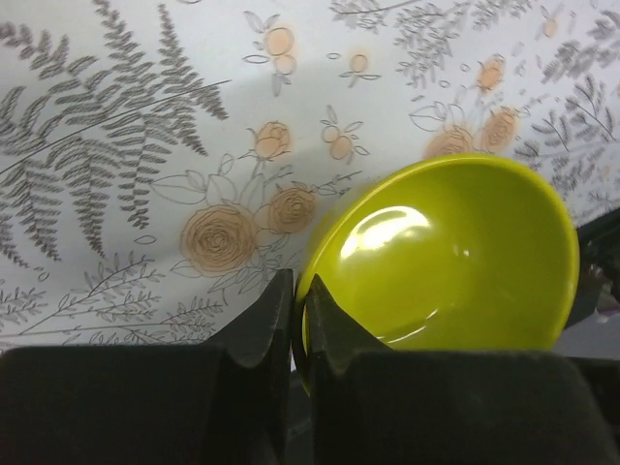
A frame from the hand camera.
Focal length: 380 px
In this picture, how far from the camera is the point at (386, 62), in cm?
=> 19.2
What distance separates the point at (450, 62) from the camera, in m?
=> 0.207
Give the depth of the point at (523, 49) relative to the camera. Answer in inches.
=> 8.8
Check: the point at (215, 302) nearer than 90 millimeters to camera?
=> No.
